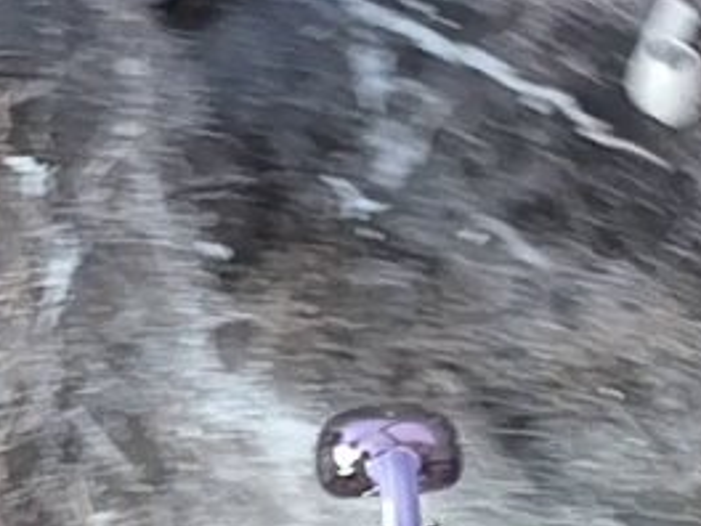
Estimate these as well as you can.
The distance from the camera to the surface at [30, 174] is 31.3 cm.
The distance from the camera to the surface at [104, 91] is 30.3 cm.
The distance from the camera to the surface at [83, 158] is 29.9 cm.
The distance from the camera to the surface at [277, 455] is 22.6 cm.
